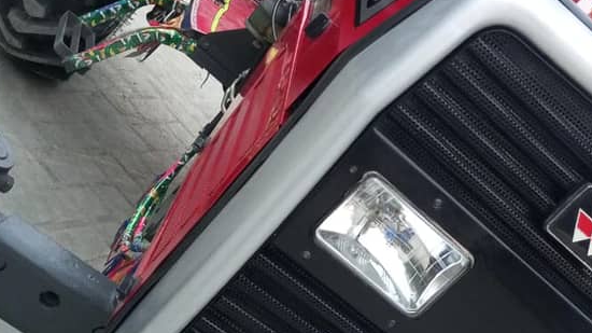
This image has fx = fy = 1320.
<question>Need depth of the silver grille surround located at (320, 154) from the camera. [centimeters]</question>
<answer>Approximately 139.8 centimeters.</answer>
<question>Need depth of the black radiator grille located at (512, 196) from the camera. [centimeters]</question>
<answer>Approximately 141.6 centimeters.</answer>
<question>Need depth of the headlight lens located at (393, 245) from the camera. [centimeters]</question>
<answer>Approximately 145.2 centimeters.</answer>
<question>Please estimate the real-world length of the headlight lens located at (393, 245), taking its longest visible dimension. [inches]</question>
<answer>Maybe 5.9 inches.</answer>
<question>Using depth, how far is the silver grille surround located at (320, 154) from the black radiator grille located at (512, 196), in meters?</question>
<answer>About 0.211 meters, straight-line.</answer>
